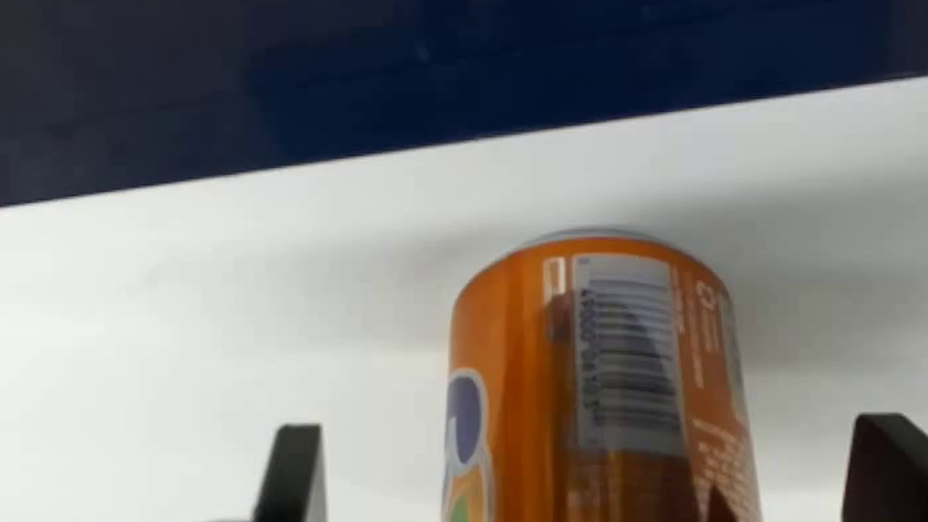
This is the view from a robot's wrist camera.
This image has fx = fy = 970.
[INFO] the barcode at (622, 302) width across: 18 millimetres
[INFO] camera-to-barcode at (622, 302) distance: 173 millimetres
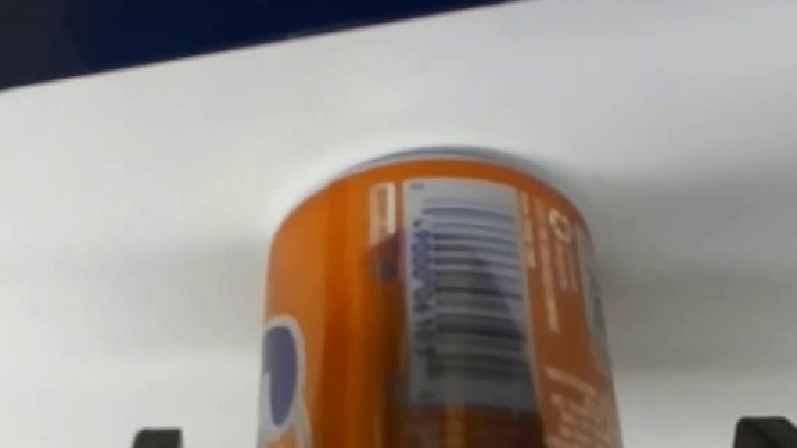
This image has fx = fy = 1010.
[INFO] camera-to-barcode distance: 144 millimetres
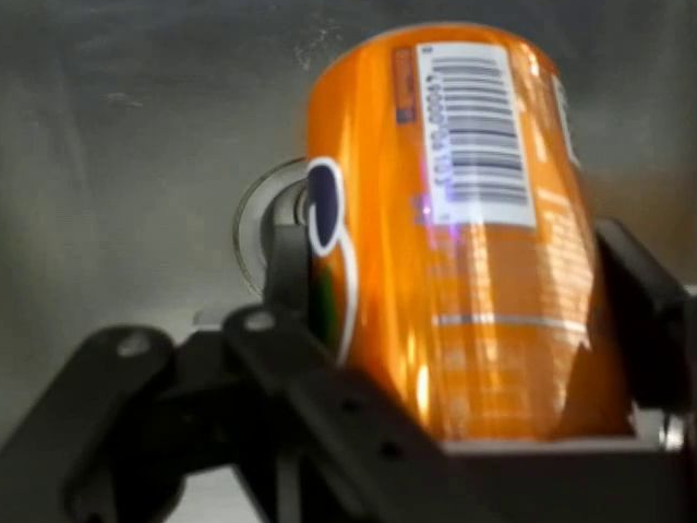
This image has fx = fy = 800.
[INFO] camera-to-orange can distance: 130 millimetres
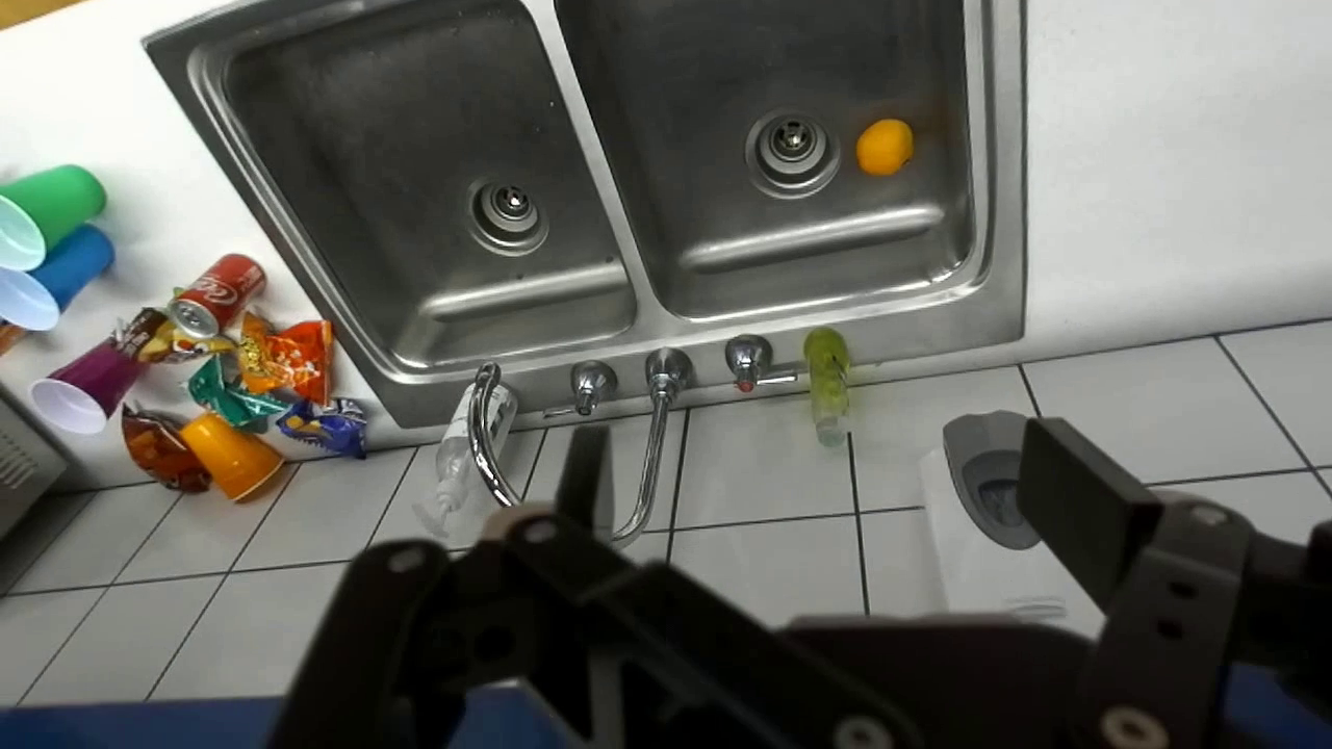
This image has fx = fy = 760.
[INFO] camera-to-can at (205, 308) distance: 850 millimetres
